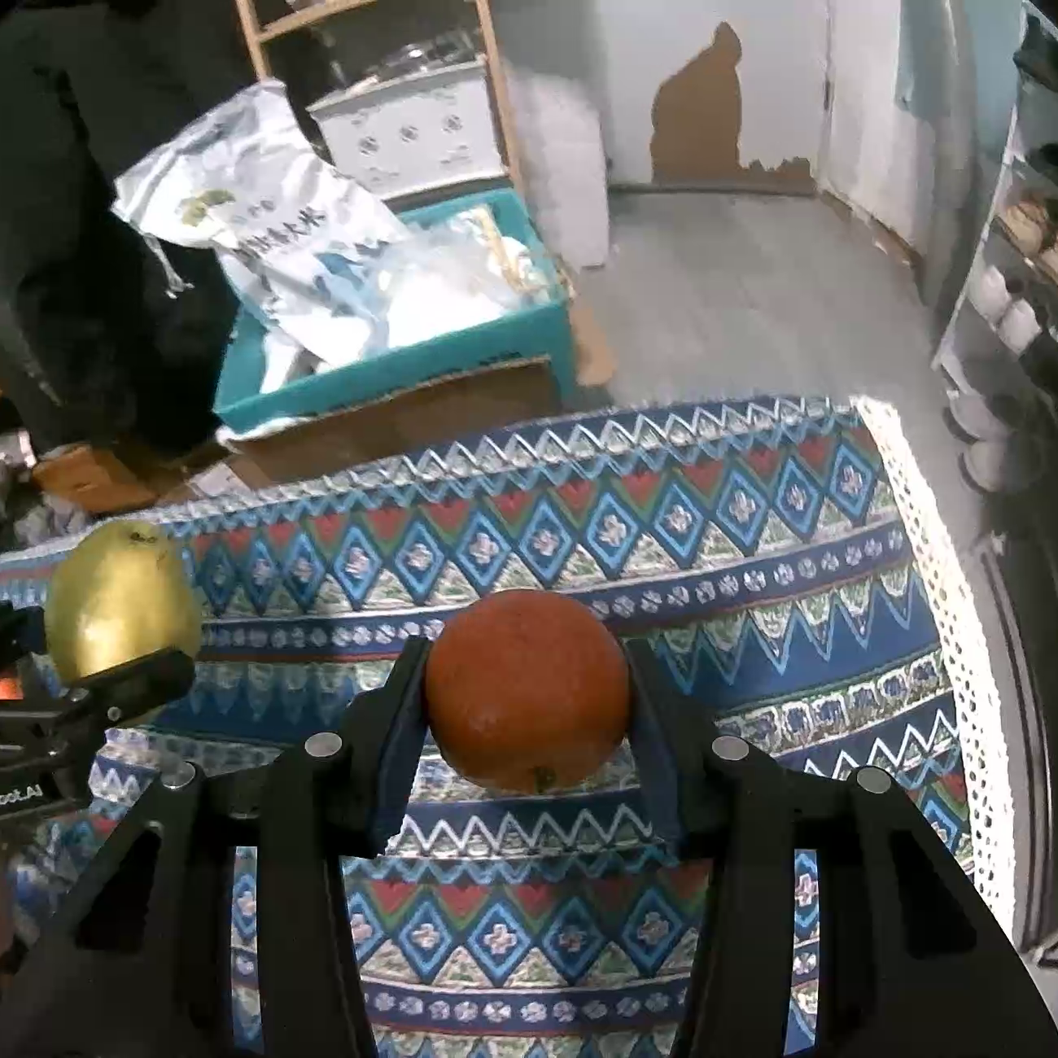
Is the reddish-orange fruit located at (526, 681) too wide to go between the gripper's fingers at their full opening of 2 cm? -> Yes.
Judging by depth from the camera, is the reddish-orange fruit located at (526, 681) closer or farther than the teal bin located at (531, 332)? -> Closer.
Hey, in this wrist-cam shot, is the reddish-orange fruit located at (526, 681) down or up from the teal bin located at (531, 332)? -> Down.
